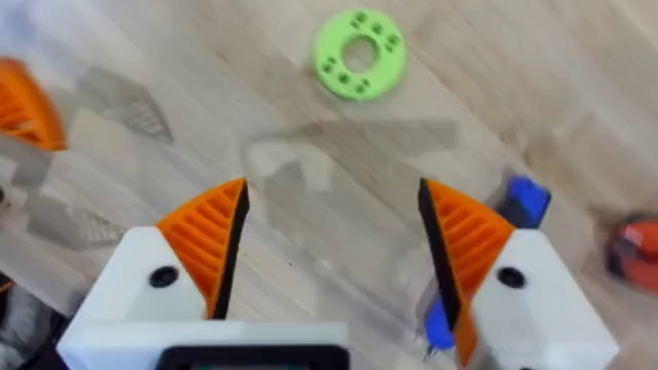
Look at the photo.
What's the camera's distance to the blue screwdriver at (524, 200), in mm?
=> 380 millimetres
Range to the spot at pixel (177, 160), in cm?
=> 38.6 centimetres
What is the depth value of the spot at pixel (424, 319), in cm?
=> 42.6 centimetres
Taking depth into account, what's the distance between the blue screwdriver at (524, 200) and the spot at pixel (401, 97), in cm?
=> 16.3 centimetres
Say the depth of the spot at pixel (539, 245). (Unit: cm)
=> 14.2 centimetres
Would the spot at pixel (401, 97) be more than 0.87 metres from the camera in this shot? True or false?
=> false
